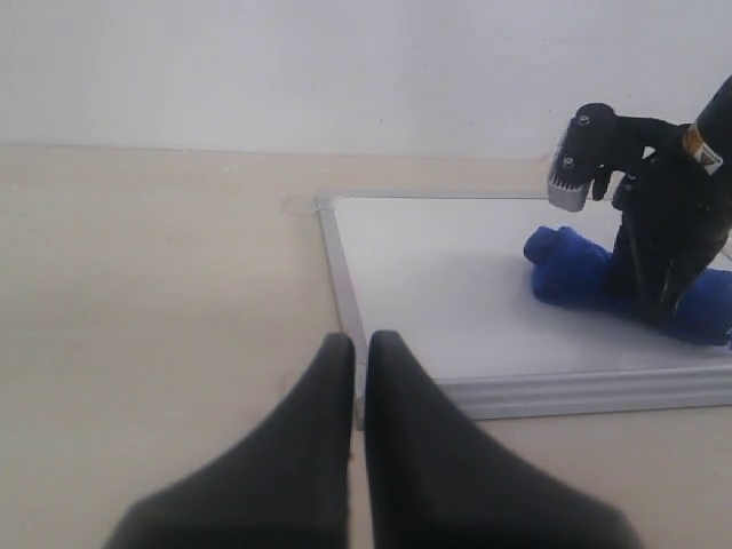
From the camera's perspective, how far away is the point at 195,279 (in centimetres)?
45.2

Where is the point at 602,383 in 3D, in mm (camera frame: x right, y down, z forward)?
(155, 88, 370)

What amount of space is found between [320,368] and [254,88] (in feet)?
1.97

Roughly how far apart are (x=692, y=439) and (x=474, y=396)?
0.440 ft

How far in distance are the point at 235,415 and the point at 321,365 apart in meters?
0.27

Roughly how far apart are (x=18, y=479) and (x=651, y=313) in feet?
1.37

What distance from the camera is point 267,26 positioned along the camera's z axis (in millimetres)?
606

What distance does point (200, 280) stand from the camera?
0.45 meters

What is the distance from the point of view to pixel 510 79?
0.69 metres

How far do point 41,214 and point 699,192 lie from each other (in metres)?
0.53

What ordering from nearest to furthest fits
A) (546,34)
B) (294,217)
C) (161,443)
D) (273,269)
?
(161,443)
(273,269)
(294,217)
(546,34)

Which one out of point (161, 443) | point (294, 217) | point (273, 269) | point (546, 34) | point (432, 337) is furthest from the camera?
point (546, 34)

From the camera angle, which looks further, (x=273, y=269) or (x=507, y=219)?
(x=507, y=219)

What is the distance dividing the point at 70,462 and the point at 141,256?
0.20 metres

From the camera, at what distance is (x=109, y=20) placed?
587mm

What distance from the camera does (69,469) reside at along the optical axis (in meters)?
0.31

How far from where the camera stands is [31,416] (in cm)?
33.4

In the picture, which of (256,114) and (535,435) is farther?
(256,114)

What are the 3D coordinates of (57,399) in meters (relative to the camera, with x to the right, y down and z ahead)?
(-0.186, 0.091, 0.345)

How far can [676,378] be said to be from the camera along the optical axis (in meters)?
0.38

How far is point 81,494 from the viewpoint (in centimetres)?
29.7

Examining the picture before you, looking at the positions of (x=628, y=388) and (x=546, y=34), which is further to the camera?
(x=546, y=34)

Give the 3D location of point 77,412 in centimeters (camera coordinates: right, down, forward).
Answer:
(-17.0, 9.7, 33.8)
